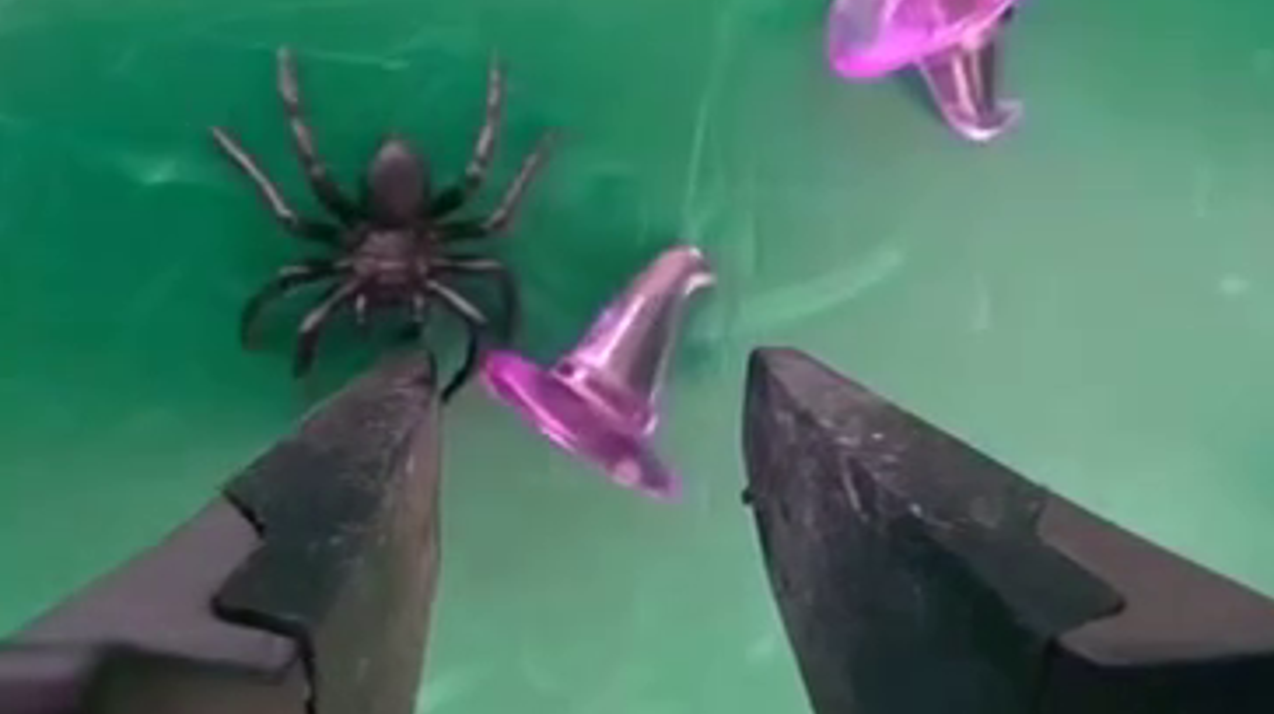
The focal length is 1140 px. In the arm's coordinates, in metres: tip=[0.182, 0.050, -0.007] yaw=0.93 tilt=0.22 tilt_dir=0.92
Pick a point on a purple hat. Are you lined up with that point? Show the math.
Purple hat: pixel (603, 365)
Spot straight below the gripper: (630, 418)
Gap right in the image ≈ -0.002 m
Gap up in the image ≈ 0.006 m
Image right, in the arm's axes = (cos(yaw), sin(yaw)) = (cos(0.93), sin(0.93)) = (0.598, 0.802)
Image up, in the arm's axes = (-sin(yaw), cos(yaw)) = (-0.802, 0.598)
Move = gap right × image right + gap up × image up = -0.002 × (0.598, 0.802) + 0.006 × (-0.802, 0.598) = (-0.006, 0.002) m
New position = tip + move = (0.182, 0.050) + (-0.006, 0.002) = (0.176, 0.052) m
Distance to move = √((-0.006)² + 0.002²) = 0.006 m
Lined up (within 0.02 m)? 0.006 < 0.02, so yes
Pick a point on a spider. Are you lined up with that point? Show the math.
Spider: pixel (376, 232)
Spot straight below the gripper: (630, 418)
Gap right in the image ≈ -0.023 m
Gap up in the image ≈ 0.019 m
Image right, in the arm's axes = (cos(yaw), sin(yaw)) = (cos(0.93), sin(0.93)) = (0.598, 0.802)
Image up, in the arm's axes = (-sin(yaw), cos(yaw)) = (-0.802, 0.598)
Move = gap right × image right + gap up × image up = -0.023 × (0.598, 0.802) + 0.019 × (-0.802, 0.598) = (-0.029, -0.007) m
New position = tip + move = (0.182, 0.050) + (-0.029, -0.007) = (0.153, 0.043) m
Distance to move = √((-0.029)² + (-0.007)²) = 0.030 m
Lined up (within 0.02 m)? 0.030 ≥ 0.02, so no
